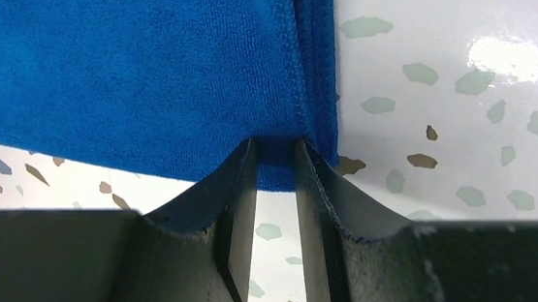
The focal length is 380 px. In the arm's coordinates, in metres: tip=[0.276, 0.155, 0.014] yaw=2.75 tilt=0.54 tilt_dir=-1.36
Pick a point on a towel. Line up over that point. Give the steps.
Towel: at (147, 23)
Going straight down, the gripper lands at: (278, 143)
Offset right in the picture ≈ -0.052 m
Offset up in the picture ≈ 0.045 m
Picture right, in the arm's axes = (cos(yaw), sin(yaw)) = (cos(2.75), sin(2.75)) = (-0.924, 0.382)
Picture up, in the arm's axes = (-sin(yaw), cos(yaw)) = (-0.382, -0.924)
Move = offset right × picture right + offset up × picture up = -0.052 × (-0.924, 0.382) + 0.045 × (-0.382, -0.924) = (0.031, -0.061) m
New position = tip + move = (0.276, 0.155) + (0.031, -0.061) = (0.307, 0.094) m
Length of the move = √(0.031² + (-0.061)²) = 0.068 m
Lined up before the move (within 0.02 m)? 0.068 ≥ 0.02, so no
